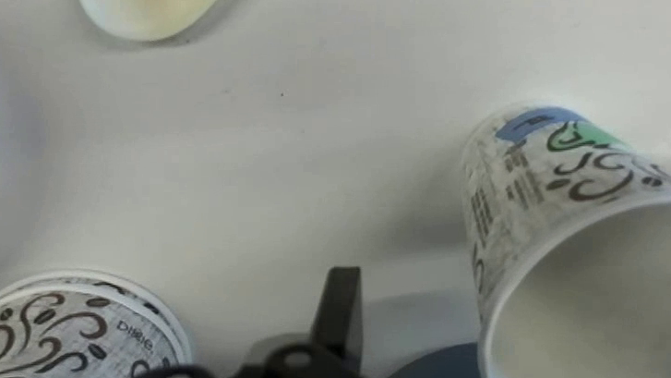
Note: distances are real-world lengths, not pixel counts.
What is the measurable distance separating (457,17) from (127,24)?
0.116 metres

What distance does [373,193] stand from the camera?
0.285 meters

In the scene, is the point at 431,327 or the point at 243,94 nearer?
the point at 243,94

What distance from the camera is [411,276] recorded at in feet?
1.000

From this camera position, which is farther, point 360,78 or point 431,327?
point 431,327

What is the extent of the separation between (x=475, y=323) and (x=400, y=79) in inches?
5.00

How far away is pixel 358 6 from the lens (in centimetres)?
25.0

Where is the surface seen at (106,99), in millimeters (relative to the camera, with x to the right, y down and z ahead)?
(-84, -33, 265)

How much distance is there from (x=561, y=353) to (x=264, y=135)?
0.457ft

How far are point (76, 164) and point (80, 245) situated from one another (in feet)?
0.121

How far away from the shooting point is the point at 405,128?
0.271 m

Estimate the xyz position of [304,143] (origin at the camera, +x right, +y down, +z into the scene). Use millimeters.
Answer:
(-12, -18, 274)

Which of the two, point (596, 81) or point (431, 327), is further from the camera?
point (431, 327)

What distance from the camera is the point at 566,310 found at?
0.223 m

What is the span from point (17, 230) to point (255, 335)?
0.351 feet

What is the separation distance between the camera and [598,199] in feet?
0.549

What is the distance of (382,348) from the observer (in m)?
0.324

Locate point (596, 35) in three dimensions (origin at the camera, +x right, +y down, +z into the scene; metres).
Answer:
(0.101, -0.060, 0.254)

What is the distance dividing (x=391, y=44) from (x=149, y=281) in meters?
0.146

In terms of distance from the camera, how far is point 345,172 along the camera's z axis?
0.280 m

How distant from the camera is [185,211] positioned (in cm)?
28.8
